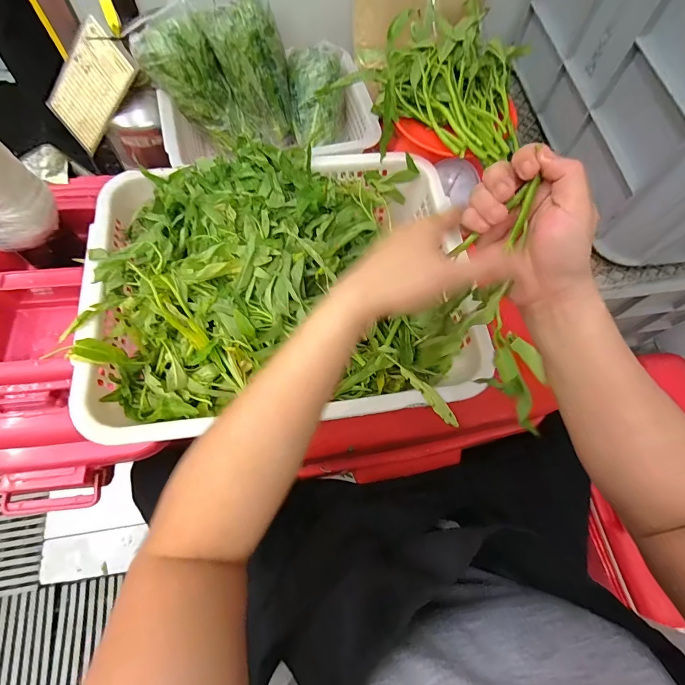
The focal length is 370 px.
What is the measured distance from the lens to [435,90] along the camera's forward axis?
0.475 metres

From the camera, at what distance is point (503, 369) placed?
0.994 feet

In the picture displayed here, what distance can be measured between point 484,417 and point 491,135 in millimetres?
354

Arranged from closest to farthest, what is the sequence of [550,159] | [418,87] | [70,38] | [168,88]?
[550,159], [418,87], [168,88], [70,38]

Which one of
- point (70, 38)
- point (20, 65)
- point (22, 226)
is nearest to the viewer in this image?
point (22, 226)

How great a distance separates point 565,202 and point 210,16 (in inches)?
21.09

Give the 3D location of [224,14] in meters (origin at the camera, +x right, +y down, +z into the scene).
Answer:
(-0.158, -0.440, 0.493)

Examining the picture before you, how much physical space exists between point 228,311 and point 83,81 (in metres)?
0.517

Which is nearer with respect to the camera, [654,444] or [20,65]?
[654,444]

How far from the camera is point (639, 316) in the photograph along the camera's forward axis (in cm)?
63.4

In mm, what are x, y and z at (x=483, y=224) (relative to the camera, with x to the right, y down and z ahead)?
(102, -85, 266)

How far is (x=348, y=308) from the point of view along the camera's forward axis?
24.2 cm

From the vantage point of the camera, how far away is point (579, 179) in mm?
239

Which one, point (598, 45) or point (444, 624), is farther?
point (598, 45)

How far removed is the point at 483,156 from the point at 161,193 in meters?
0.408

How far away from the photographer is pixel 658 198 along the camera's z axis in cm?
43.0

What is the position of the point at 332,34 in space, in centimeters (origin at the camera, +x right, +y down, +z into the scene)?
(-1.8, -55.4, 66.0)

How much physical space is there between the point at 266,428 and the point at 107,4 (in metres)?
0.673

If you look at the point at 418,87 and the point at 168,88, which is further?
the point at 168,88

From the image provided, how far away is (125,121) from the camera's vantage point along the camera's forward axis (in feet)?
2.049

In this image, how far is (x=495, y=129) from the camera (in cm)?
45.3

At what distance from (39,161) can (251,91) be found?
2.246ft

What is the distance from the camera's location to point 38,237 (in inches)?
17.67
